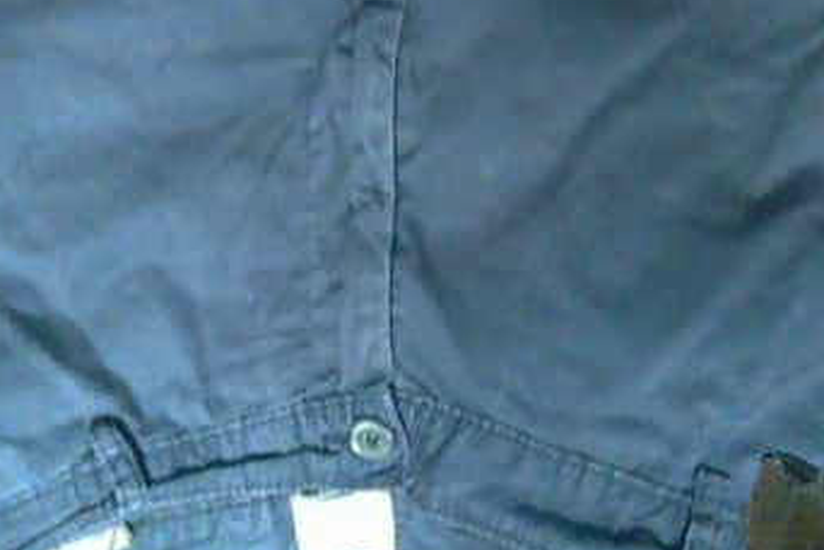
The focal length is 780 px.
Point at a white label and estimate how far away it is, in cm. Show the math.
Position in the image: (345, 522)
Opposite edges: (296, 531), (394, 524)
Size in the image = √((394 - 296)² + (531 - 524)²) = 98 px
Actual size ≈ 3.8 cm
Distance from the camera = focal length · actual size / size in the image = 780 · 3.8 / 98 = 30.2 cm
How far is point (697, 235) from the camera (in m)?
0.26
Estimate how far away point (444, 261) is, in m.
0.27
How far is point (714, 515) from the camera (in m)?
0.27
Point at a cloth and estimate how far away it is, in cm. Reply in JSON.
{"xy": [456, 158], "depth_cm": 26.1}
